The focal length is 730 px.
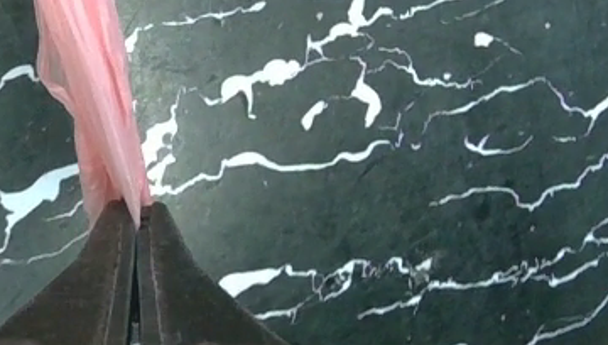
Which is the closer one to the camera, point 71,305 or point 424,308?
point 71,305

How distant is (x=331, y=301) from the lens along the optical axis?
277 millimetres

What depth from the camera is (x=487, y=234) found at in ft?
0.967

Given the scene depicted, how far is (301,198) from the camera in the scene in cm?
26.3

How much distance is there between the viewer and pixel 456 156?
0.927 ft

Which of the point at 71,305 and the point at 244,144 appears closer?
the point at 71,305

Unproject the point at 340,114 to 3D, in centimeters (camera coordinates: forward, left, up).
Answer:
(26.1, -1.2, 2.0)

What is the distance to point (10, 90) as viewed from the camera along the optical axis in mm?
217

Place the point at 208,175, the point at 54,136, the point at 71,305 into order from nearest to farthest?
the point at 71,305 → the point at 54,136 → the point at 208,175

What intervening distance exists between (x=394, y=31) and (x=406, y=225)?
0.231ft

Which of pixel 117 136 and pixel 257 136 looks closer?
pixel 117 136

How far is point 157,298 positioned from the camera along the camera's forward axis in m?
0.094

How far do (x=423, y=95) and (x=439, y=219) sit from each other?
0.047 meters

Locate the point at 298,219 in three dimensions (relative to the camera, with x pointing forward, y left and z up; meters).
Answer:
(0.264, 0.003, -0.016)

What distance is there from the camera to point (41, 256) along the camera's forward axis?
23.2cm

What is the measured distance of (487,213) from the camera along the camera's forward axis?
0.293 metres

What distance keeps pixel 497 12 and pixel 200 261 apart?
137mm

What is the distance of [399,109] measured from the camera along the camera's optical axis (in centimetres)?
26.9

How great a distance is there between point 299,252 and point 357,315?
3.4cm

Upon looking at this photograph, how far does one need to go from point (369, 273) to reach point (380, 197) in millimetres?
28

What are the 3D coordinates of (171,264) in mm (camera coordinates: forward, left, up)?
(107, 20, -14)

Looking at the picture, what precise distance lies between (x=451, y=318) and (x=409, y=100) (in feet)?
0.283

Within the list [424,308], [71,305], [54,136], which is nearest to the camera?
[71,305]
